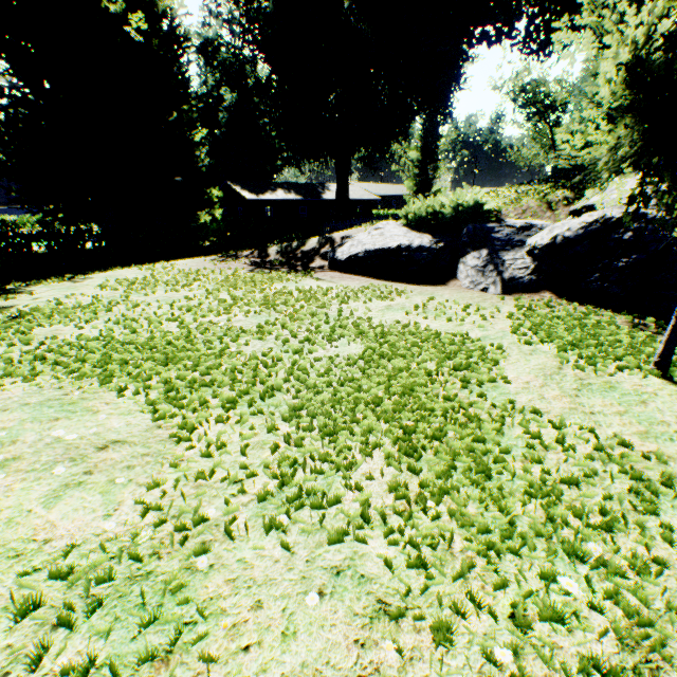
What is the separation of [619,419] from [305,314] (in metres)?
4.48

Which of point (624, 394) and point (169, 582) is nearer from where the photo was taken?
point (169, 582)

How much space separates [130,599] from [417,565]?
1.52m

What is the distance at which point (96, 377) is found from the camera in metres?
4.01

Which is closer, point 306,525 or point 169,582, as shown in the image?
point 169,582

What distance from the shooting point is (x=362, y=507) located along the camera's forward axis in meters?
2.17

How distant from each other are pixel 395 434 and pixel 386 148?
5103cm

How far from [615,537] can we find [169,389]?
3.92m

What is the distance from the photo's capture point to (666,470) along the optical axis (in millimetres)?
2492

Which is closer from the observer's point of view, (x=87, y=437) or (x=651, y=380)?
(x=87, y=437)

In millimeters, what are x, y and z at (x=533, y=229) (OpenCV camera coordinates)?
(4649, -2608, 8062)

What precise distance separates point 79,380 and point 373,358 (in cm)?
348

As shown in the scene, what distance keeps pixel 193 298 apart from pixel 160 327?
1.94m

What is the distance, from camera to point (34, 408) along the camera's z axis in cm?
326

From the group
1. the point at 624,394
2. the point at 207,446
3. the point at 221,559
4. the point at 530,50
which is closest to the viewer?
the point at 221,559

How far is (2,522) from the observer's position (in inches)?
83.7

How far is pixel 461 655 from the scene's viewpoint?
152 centimetres

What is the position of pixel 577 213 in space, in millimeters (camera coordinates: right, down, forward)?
(5426, -2851, 7699)

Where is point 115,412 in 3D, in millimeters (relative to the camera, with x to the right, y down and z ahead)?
(-2164, 714, 3289)

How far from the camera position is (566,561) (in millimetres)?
1911

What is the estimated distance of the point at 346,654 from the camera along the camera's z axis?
1.52m

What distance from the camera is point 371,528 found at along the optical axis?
6.89 feet

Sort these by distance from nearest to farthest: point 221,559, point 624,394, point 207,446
1. point 221,559
2. point 207,446
3. point 624,394
